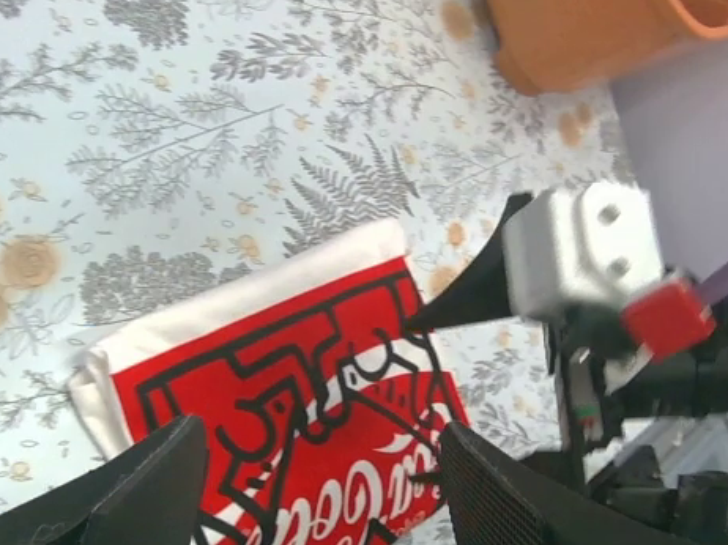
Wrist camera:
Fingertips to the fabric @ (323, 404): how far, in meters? 0.270 m.
